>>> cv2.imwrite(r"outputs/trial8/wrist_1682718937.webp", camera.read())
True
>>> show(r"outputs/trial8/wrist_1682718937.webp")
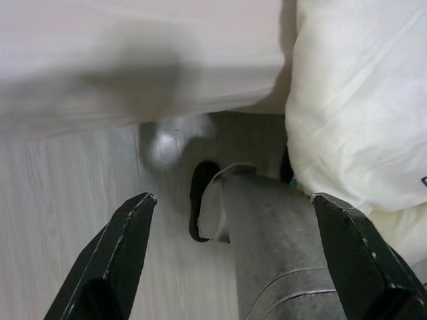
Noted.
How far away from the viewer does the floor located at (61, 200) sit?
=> 57.6 centimeters
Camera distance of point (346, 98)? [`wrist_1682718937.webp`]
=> 17.0 centimeters
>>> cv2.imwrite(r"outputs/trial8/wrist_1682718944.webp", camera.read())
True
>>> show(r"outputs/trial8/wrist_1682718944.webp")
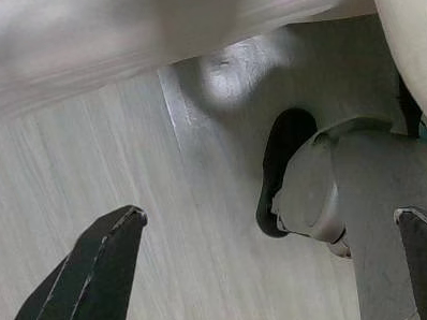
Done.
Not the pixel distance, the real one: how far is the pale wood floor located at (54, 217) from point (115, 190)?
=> 9.7 centimeters
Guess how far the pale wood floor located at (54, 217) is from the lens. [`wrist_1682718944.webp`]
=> 65.0 centimeters
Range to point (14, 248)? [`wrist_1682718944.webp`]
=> 66.3 centimeters
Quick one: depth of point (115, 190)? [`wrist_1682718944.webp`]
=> 64.0 centimeters
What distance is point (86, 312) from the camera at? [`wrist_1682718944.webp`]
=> 7.6 centimeters
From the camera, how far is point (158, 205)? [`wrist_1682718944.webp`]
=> 64.6 centimeters
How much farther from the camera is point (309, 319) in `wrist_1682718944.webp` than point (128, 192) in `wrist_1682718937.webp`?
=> 9.3 centimeters
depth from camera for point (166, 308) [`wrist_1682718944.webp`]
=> 68.7 centimeters
